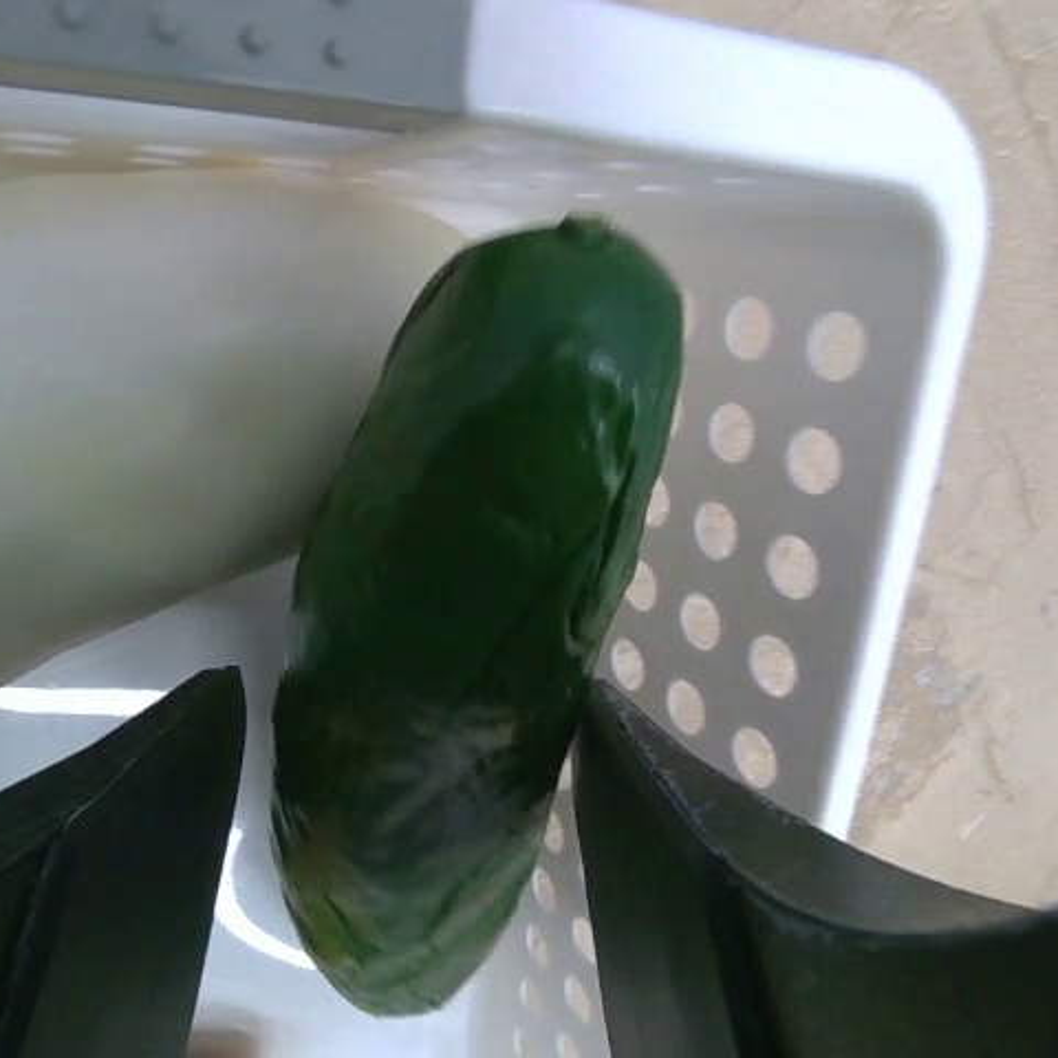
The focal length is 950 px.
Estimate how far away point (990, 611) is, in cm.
26.6
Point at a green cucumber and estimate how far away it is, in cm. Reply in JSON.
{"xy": [477, 523], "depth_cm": 9.2}
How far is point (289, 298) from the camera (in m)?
0.11
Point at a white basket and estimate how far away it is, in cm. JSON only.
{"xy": [781, 159], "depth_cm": 9.2}
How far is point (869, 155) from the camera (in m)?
0.10
